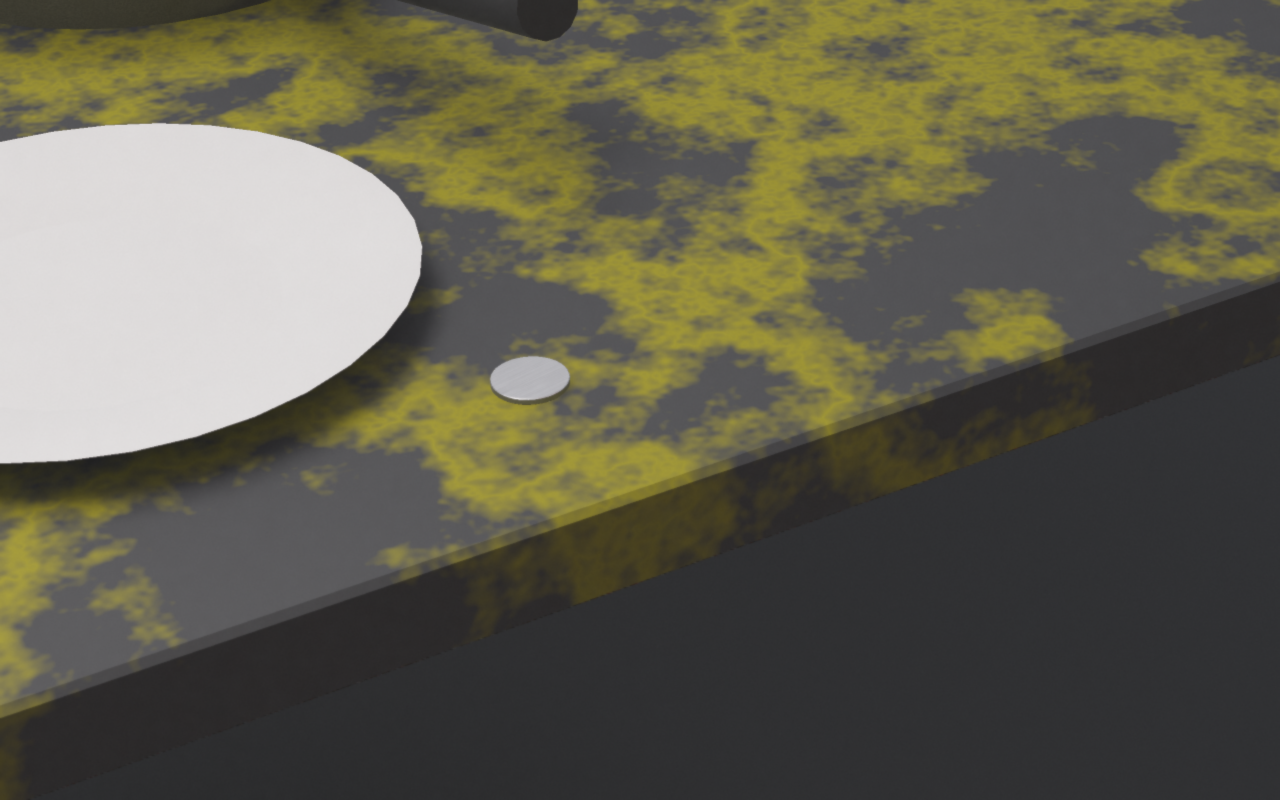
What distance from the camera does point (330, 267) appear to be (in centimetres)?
73.5

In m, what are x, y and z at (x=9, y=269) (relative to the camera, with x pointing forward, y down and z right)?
(0.751, -0.039, -0.186)

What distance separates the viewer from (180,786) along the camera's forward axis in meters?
1.90

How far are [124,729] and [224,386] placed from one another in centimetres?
11.2

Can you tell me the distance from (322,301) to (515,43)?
0.642 feet

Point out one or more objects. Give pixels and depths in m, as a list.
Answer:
- coin [530,380]: 0.696 m

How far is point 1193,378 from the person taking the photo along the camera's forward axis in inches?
29.07

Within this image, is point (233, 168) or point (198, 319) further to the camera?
point (233, 168)

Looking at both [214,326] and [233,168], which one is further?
[233,168]

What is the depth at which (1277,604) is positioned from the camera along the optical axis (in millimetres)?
2048

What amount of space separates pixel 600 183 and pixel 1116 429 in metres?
1.54

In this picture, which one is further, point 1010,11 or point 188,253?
point 1010,11

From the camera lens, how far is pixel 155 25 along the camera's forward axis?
904 mm

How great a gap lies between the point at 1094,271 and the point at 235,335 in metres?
0.25

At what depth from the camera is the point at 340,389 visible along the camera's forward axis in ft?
2.29

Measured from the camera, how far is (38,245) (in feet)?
2.50

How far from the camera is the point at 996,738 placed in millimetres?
1920

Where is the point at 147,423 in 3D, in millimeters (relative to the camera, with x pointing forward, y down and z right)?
(664, 6, -129)
